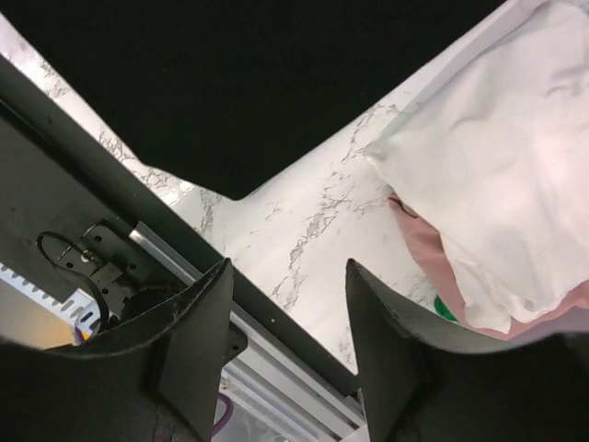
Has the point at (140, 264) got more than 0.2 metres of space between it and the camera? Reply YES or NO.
YES
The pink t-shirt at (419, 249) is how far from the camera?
The camera is 0.330 metres from the pink t-shirt at (419, 249).
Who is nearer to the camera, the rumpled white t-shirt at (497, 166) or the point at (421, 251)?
The rumpled white t-shirt at (497, 166) is in front.
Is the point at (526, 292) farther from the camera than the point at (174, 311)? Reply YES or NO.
YES
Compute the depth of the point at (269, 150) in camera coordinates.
About 0.320 metres.
